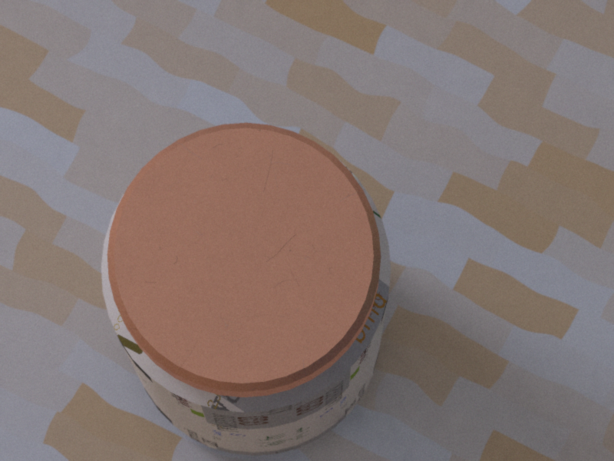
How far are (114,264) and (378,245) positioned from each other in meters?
0.071

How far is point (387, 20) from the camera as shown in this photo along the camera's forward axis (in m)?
0.804

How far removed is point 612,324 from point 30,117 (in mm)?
202

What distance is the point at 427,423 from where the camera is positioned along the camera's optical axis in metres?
0.778

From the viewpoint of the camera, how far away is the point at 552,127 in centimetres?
79.7

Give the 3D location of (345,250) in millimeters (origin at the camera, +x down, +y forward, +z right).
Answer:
(5, 650, 10)

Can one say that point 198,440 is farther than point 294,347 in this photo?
Yes

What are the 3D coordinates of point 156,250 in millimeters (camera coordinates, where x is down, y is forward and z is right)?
(5, 650, -40)

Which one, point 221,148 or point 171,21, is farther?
point 171,21

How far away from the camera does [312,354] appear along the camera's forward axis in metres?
0.645

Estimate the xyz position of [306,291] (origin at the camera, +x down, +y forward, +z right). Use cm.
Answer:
(1.6, 64.8, 0.0)

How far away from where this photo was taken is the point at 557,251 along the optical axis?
78.9 centimetres

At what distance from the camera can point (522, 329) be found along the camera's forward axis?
0.784 m

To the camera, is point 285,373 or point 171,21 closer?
point 285,373

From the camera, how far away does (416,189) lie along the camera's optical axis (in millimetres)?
793

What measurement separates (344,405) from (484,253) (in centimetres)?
8.3

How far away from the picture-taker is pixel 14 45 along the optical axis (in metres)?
0.803

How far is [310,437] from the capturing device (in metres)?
0.757

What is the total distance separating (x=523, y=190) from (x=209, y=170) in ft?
0.554

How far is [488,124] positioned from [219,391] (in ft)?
0.614

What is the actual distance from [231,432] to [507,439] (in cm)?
10.7
